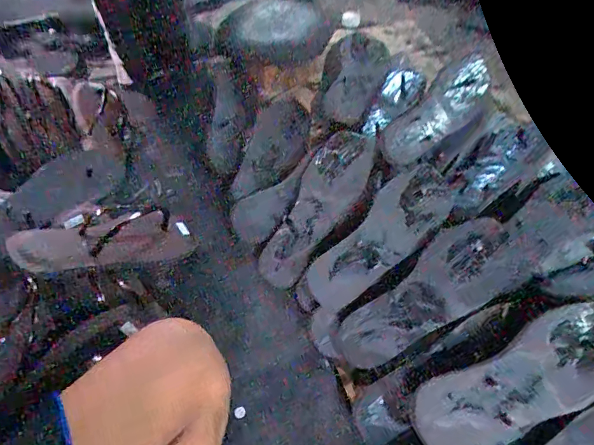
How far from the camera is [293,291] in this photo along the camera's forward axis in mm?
530

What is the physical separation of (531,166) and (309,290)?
1.202 feet

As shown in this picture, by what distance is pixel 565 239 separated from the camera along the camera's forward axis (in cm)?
56.7

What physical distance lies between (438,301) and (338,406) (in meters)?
0.168

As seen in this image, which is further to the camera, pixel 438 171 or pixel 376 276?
pixel 438 171

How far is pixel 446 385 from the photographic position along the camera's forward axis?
451 mm

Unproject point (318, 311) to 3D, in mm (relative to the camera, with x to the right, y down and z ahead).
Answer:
(27, 109, 520)

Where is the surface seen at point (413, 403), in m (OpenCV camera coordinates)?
(0.125, 0.195, 0.458)

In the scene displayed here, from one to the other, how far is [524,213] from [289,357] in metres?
0.371

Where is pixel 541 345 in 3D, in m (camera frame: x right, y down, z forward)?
(0.253, 0.127, 0.441)

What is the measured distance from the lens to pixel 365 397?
478 mm

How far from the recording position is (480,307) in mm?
495

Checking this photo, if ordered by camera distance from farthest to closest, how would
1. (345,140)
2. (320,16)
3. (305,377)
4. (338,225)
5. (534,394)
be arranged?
(320,16) → (345,140) → (338,225) → (305,377) → (534,394)

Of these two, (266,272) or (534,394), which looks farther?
(266,272)

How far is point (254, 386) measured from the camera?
0.487 m

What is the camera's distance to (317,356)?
1.666 feet

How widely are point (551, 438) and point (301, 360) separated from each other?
261 mm

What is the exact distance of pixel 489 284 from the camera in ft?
1.654

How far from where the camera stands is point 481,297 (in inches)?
19.66

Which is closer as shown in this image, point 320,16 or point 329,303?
point 329,303

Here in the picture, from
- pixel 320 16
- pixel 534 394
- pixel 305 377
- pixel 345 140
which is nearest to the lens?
pixel 534 394

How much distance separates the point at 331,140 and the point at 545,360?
0.389m

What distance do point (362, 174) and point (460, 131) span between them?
16.0cm
